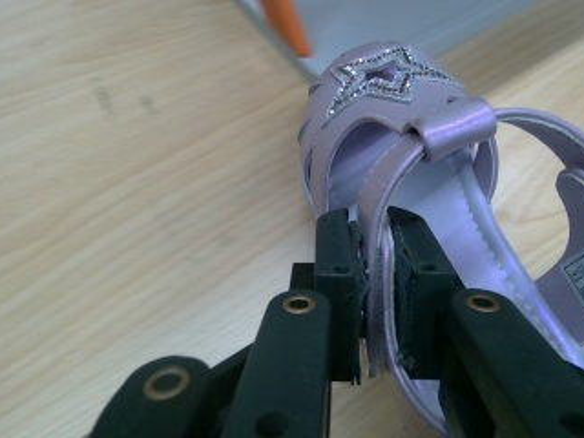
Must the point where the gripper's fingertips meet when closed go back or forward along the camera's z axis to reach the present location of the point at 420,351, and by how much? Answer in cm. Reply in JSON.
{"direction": "back", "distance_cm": 3.5}

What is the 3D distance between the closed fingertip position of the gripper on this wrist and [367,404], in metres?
0.072

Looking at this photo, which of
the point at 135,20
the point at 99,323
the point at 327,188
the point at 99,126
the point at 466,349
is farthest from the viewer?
the point at 135,20

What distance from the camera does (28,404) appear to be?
0.160m

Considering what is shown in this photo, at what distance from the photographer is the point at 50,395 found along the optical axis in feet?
0.526

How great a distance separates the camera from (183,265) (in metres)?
0.179

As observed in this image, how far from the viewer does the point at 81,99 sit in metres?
0.235

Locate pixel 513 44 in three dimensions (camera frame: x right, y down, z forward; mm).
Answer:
(129, -102, 219)

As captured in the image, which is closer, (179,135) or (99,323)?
(99,323)

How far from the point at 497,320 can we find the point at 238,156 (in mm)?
160

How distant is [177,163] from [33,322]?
3.66 inches

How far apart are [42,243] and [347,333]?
17.1 cm

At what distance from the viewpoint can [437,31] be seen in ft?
0.710

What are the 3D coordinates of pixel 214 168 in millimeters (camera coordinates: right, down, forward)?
(-38, -25, 201)

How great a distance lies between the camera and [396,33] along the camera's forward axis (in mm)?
219

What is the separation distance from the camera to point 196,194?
7.70 inches

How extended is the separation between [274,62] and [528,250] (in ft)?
0.551

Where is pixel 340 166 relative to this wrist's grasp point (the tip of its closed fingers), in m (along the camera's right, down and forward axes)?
(-0.002, -0.026, 0.027)

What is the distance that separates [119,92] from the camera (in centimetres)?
23.4

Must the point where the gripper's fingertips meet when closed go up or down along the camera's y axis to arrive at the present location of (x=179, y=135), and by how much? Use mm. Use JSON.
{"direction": "up", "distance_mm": 51}

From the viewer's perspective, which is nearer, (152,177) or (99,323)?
(99,323)

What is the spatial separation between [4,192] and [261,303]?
14.6cm

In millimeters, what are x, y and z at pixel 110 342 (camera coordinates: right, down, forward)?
(-73, 50, 167)

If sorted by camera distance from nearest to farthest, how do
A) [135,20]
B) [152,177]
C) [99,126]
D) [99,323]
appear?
[99,323], [152,177], [99,126], [135,20]

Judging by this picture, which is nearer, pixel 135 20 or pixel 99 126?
pixel 99 126

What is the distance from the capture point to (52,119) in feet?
0.753

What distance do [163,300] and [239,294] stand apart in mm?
33
